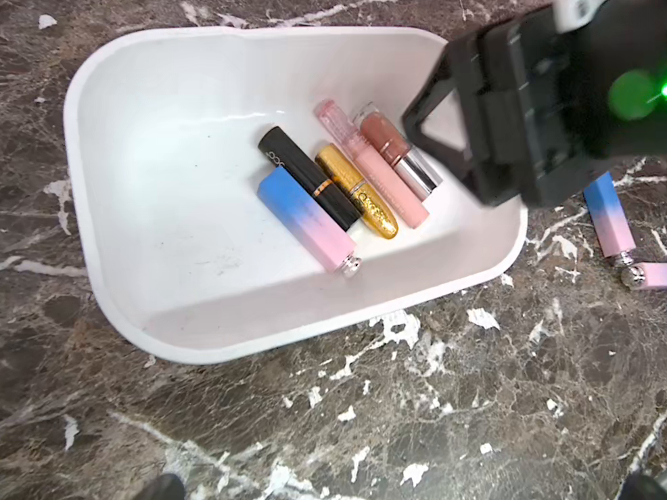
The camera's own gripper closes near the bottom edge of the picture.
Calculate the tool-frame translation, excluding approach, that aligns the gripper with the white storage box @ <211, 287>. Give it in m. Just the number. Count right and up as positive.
-0.114, -0.059
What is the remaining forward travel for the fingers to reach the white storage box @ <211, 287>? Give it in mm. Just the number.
169
